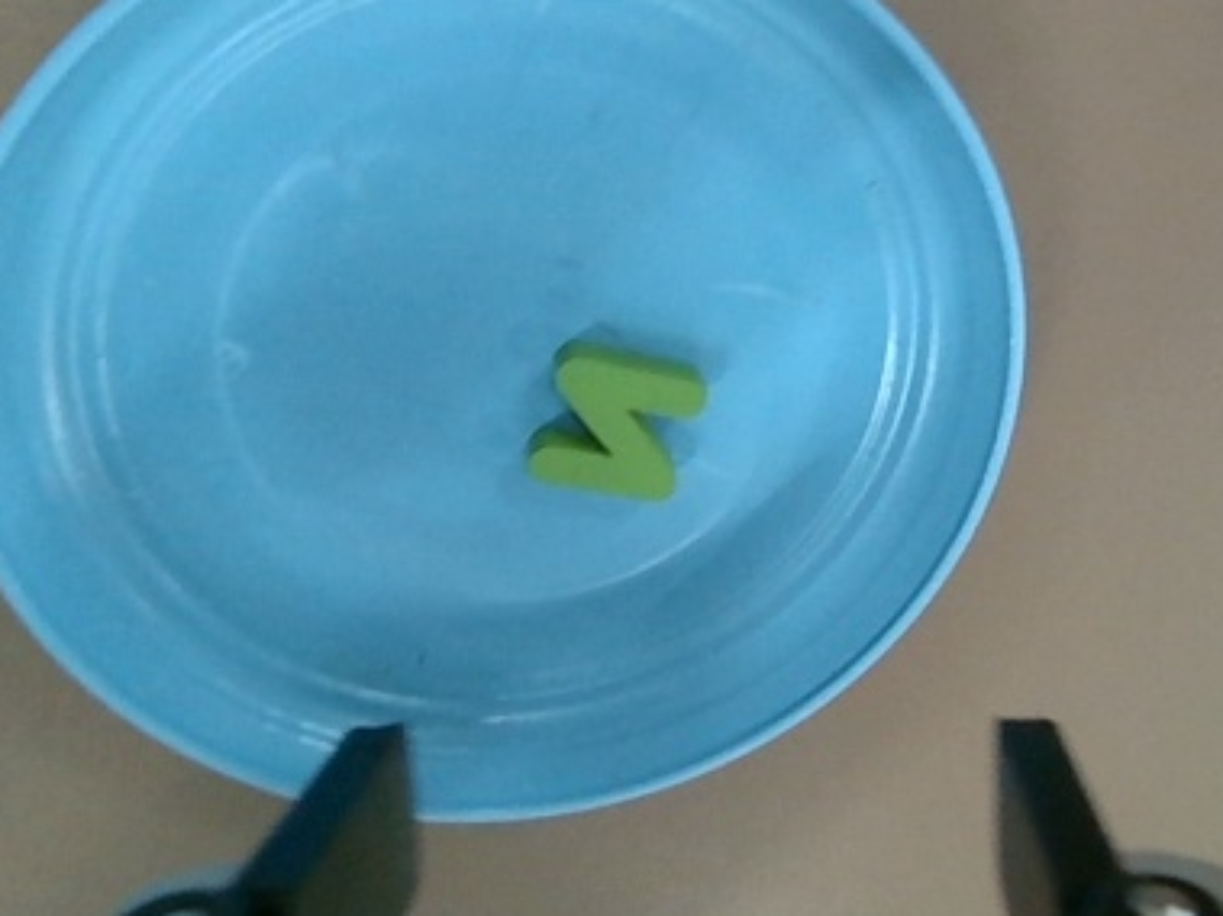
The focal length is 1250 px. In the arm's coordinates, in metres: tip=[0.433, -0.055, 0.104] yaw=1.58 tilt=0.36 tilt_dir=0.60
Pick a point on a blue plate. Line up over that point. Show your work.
Blue plate: pixel (437, 127)
Going straight down, the gripper lands at: (624, 418)
Gap right in the image ≈ -0.030 m
Gap up in the image ≈ 0.060 m
Image right, in the arm's axes = (cos(yaw), sin(yaw)) = (cos(1.58), sin(1.58)) = (-0.009, 1.000)
Image up, in the arm's axes = (-sin(yaw), cos(yaw)) = (-1.000, -0.009)
Move = gap right × image right + gap up × image up = -0.030 × (-0.009, 1.000) + 0.060 × (-1.000, -0.009) = (-0.060, -0.031) m
Target = tip + move = (0.433, -0.055) + (-0.060, -0.031) = (0.373, -0.086) m
Distance to move = √((-0.060)² + (-0.031)²) = 0.068 m
Lined up before the move (within 0.02 m)? 0.068 ≥ 0.02, so no
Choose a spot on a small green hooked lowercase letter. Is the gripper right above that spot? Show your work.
Small green hooked lowercase letter: pixel (617, 453)
Going straight down, the gripper lands at: (624, 418)
Gap right in the image ≈ -0.002 m
Gap up in the image ≈ -0.008 m
Image right, in the arm's axes = (cos(yaw), sin(yaw)) = (cos(1.58), sin(1.58)) = (-0.009, 1.000)
Image up, in the arm's axes = (-sin(yaw), cos(yaw)) = (-1.000, -0.009)
Move = gap right × image right + gap up × image up = -0.002 × (-0.009, 1.000) + (-0.008) × (-1.000, -0.009) = (0.008, -0.002) m
Target = tip + move = (0.433, -0.055) + (0.008, -0.002) = (0.441, -0.057) m
Distance to move = √(0.008² + (-0.002)²) = 0.008 m
Lined up (within 0.02 m)? 0.008 < 0.02, so yes
